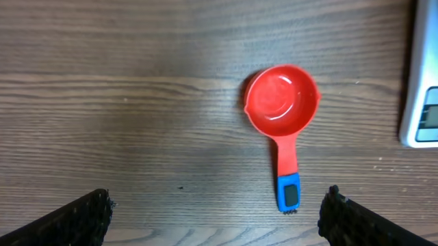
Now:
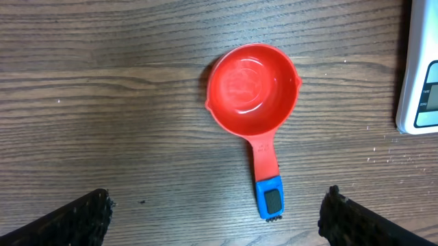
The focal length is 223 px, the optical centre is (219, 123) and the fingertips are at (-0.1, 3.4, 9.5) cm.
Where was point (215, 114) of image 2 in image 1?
[251, 117]
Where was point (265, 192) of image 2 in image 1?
[285, 186]
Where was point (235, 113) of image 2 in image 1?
[264, 118]
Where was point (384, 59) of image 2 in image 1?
[390, 82]
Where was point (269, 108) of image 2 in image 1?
[293, 116]
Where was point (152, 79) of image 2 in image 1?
[199, 87]
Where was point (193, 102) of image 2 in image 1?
[230, 107]
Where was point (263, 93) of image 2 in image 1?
[288, 104]
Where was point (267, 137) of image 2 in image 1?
[291, 138]
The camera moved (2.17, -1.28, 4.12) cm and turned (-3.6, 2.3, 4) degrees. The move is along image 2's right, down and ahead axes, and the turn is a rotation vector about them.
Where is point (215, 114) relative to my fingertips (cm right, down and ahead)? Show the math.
Same point in image 1: (251, 117)
Lens distortion: small
Without the rotation = (251, 117) rotated by (3.6, -2.3, -4) degrees = (241, 101)
Disparity in x = 241 - 215 = 26 px
Pixels from centre = 241 - 219 = 22 px
Depth = (focal length * move right - pixels from centre * move ahead) / disparity = (223 * 2.17 - 22 * 4.12) / 26 = (483.91 - 90.64) / 26 = 393.27 / 26 = 15.1 cm
Right of the camera = (x - centre x) * depth / focal length = (215 - 219) * 15.1 / 223 = -0.3 cm
Down from the camera = (y - centre y) * depth / focal length = (114 - 123) * 15.1 / 223 = -0.6 cm
Offset = (right, down, depth) - fingertips = (-0.3, -0.6, 15.1) - (-0.1, 3.4, 9.5) = (-0.2, -4.0, 5.6) cm
Would closing now pinch that exact spot? no
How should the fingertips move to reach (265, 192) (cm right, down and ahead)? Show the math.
Same point in image 1: (285, 186)
Lens distortion: small
Without the rotation = (285, 186) rotated by (3.6, -2.3, -4) degrees = (278, 166)
Disparity in y = 166 - 192 = -26 px
Pixels from centre = 166 - 123 = 43 px
Depth = (focal length * move down - pixels from centre * move ahead) / disparity = (223 * (-1.28) - 43 * 4.12) / (-26) = (-285.44 - 177.16) / (-26) = -462.6 / (-26) = 17.8 cm
Right of the camera = (x - centre x) * depth / focal length = (265 - 219) * 17.8 / 223 = 3.7 cm
Down from the camera = (y - centre y) * depth / focal length = (192 - 123) * 17.8 / 223 = 5.5 cm
Offset = (right, down, depth) - fingertips = (3.7, 5.5, 17.8) - (-0.1, 3.4, 9.5) = (3.8, 2.1, 8.3) cm
Would closing now pinch that exact spot? no
